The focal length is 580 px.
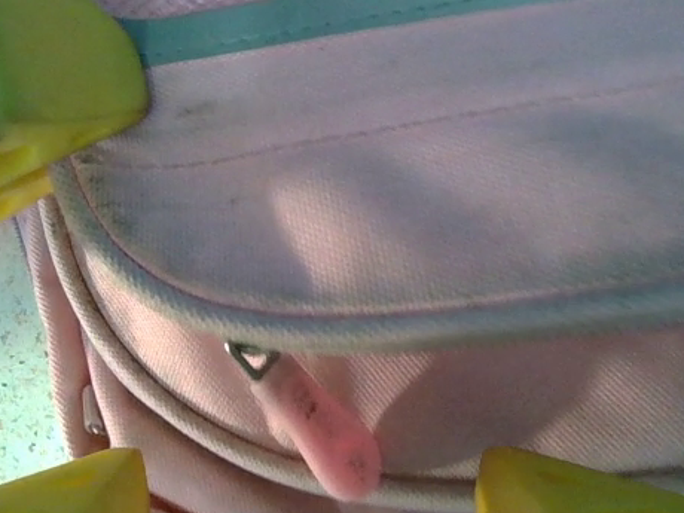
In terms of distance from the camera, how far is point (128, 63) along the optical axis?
0.099 metres

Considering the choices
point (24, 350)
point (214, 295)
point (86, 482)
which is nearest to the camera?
point (86, 482)

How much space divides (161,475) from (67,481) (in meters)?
0.056

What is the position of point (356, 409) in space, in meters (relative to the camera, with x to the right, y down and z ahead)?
(0.003, 0.029, 0.110)

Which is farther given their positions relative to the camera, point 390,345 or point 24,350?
point 24,350

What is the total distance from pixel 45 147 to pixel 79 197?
2.7 cm

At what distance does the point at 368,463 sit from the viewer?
4.26 inches

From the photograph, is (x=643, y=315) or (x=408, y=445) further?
(x=408, y=445)

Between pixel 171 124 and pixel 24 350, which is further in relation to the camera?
pixel 24 350

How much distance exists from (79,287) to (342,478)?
0.216ft

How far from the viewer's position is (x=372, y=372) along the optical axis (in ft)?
0.353

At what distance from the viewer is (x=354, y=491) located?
0.347 ft

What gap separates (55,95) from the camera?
3.00 inches

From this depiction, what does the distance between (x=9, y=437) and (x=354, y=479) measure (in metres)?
0.169

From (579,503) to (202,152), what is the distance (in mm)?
80

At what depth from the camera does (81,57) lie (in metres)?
0.084

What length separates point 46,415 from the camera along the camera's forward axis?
21.1cm

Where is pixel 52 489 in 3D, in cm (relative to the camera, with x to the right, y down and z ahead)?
(-3.8, 3.0, 7.3)

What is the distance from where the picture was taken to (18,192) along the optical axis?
9.3cm

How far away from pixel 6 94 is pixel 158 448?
86 mm

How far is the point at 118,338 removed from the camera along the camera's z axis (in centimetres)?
11.9

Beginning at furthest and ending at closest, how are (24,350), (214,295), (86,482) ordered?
1. (24,350)
2. (214,295)
3. (86,482)

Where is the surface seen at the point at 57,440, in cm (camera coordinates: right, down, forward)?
(-10.6, 6.9, 20.9)
